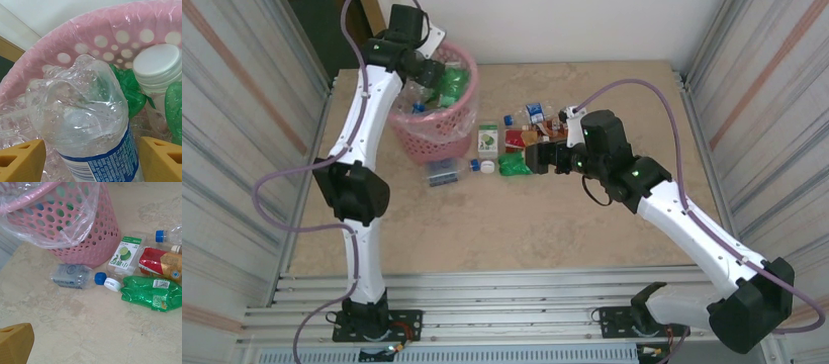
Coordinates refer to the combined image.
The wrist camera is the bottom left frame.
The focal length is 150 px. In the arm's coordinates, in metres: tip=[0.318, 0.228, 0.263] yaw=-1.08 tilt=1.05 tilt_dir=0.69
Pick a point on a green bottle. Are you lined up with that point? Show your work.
Green bottle: at (155, 293)
Going straight down, the gripper lands at: (153, 356)
Gap right in the picture: about 0.022 m
Gap up in the picture: about 0.113 m
Picture right, in the arm's axes = (cos(yaw), sin(yaw)) = (cos(-1.08), sin(-1.08)) = (0.471, -0.882)
Picture up, in the arm's axes = (-sin(yaw), cos(yaw)) = (0.882, 0.471)
Move = gap right * picture right + gap up * picture up = 0.022 * (0.471, -0.882) + 0.113 * (0.882, 0.471) = (0.110, 0.034) m
New position = tip + move = (0.318, 0.228) + (0.110, 0.034) = (0.428, 0.262) m
Distance to move = sqrt(0.110^2 + 0.034^2) = 0.115 m
Lined up (within 0.02 m)? 0.115 >= 0.02, so no
